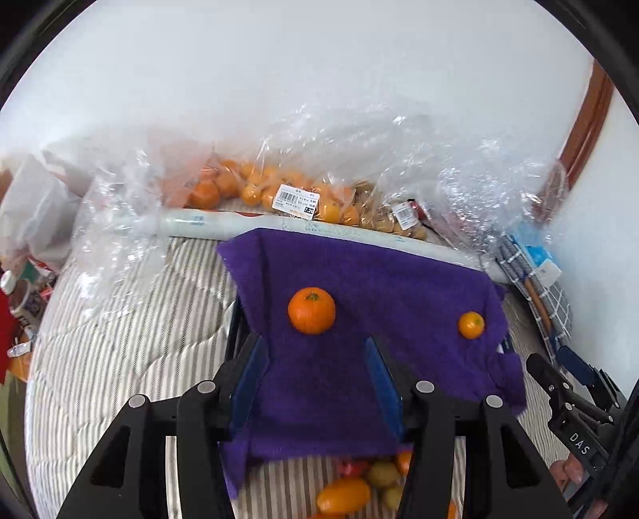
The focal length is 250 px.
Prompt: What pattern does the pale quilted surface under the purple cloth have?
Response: It has thin stripes.

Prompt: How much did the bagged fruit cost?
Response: Can't tell from the photo.

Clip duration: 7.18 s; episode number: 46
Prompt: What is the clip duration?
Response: 7.18 s

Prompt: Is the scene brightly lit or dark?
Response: The scene is brightly lit.

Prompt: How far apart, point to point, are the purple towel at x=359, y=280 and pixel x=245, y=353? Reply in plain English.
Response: As the crow flies, the purple towel at x=359, y=280 to pixel x=245, y=353 is 193 mm.

